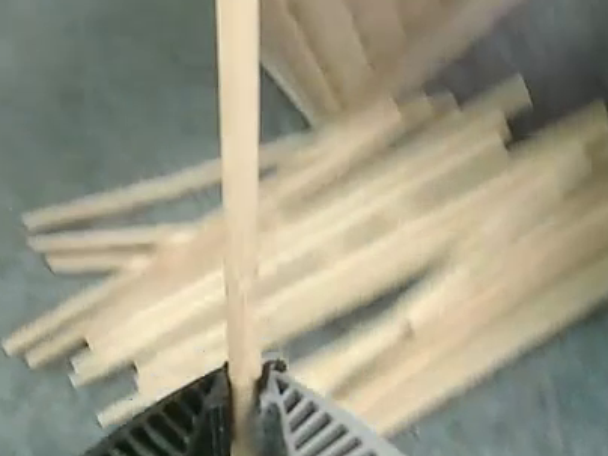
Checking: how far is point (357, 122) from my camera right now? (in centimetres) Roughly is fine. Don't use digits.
Twenty-seven centimetres.
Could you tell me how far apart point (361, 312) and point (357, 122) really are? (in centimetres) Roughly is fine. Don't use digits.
Seven centimetres.
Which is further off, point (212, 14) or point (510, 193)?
Point (212, 14).
